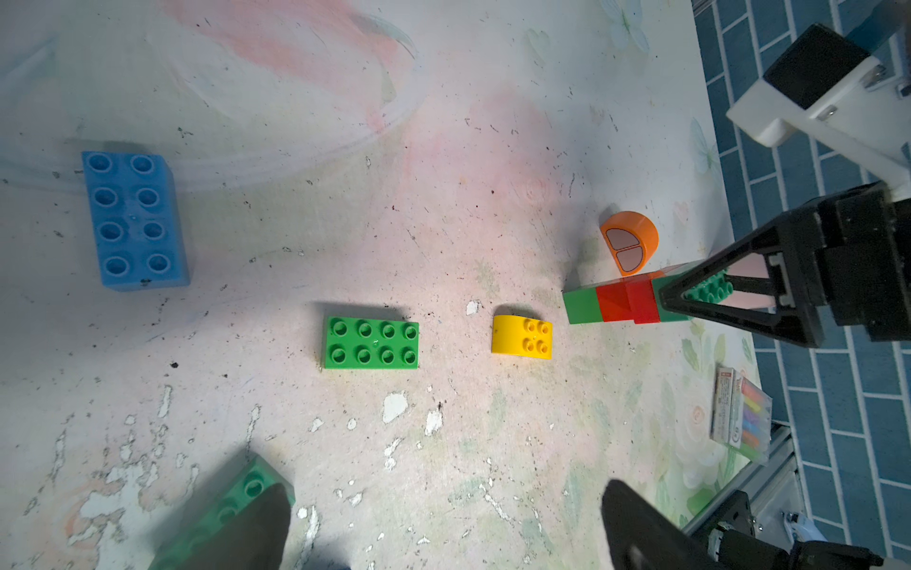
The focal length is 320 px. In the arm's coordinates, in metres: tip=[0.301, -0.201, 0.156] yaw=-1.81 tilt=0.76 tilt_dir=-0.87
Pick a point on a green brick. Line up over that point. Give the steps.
Green brick: at (365, 343)
Where the gripper would land: (344, 408)
Gap right in the picture ≈ 0.008 m
Gap up in the picture ≈ 0.041 m
Picture right, in the arm's axes = (cos(yaw), sin(yaw)) = (cos(-1.81), sin(-1.81)) = (-0.237, -0.972)
Picture up, in the arm's axes = (-sin(yaw), cos(yaw)) = (0.972, -0.237)
Move = gap right × picture right + gap up × picture up = 0.008 × (-0.237, -0.972) + 0.041 × (0.972, -0.237) = (0.038, -0.017) m
Goal = tip + move = (0.301, -0.201) + (0.038, -0.017) = (0.339, -0.218) m
Length of the move = √(0.038² + (-0.017)²) = 0.042 m
Lined up already (within 0.02 m)? 0.042 ≥ 0.02, so no
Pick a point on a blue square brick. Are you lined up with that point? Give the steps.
Blue square brick: at (128, 181)
Where the gripper would land: (344, 408)
Gap right in the picture ≈ -0.114 m
Gap up in the picture ≈ 0.118 m
Picture right, in the arm's axes = (cos(yaw), sin(yaw)) = (cos(-1.81), sin(-1.81)) = (-0.237, -0.972)
Picture up, in the arm's axes = (-sin(yaw), cos(yaw)) = (0.972, -0.237)
Move = gap right × picture right + gap up × picture up = -0.114 × (-0.237, -0.972) + 0.118 × (0.972, -0.237) = (0.142, 0.083) m
Goal = tip + move = (0.301, -0.201) + (0.142, 0.083) = (0.443, -0.118) m
Length of the move = √(0.142² + 0.083²) = 0.164 m
Lined up (within 0.02 m)? 0.164 ≥ 0.02, so no
